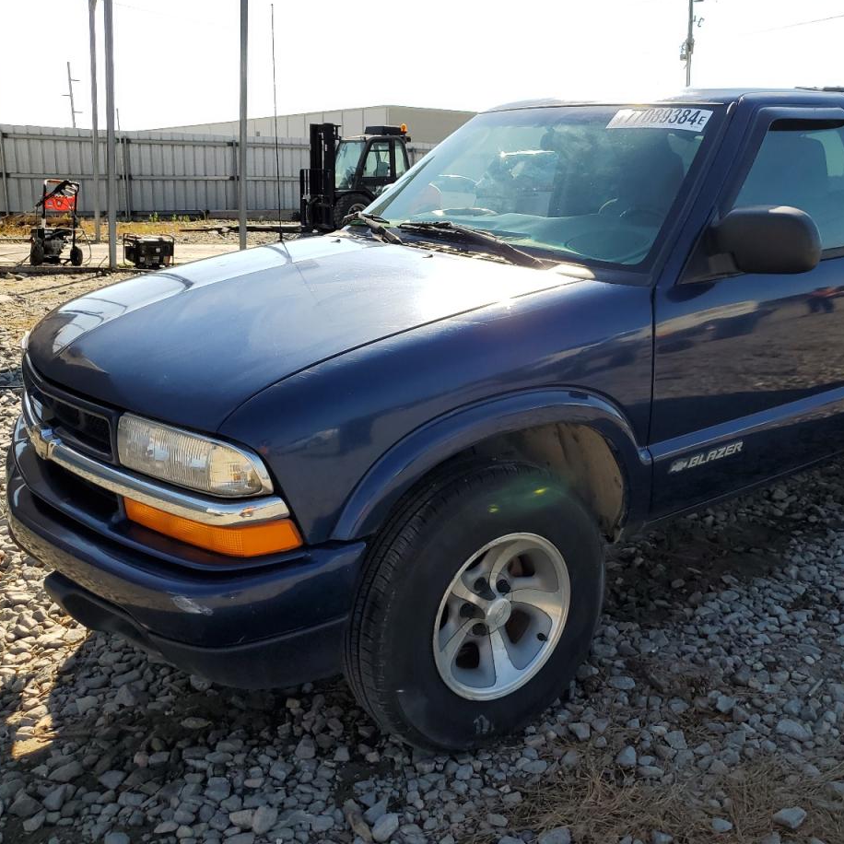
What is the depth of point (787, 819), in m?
2.367
